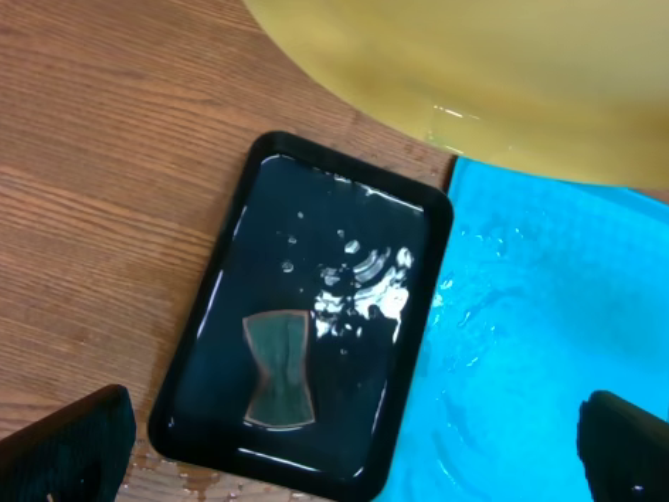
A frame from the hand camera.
For the fingers to line up with the tray @ column 569, row 318, the hand should shift 21.1cm right.
Only counting the approach direction, the tray @ column 569, row 318 is forward of the fingertip plane by 31.1cm.
